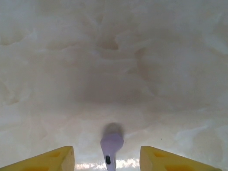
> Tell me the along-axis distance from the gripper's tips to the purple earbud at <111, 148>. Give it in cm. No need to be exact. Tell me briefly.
Roughly 2 centimeters ahead of the tips.
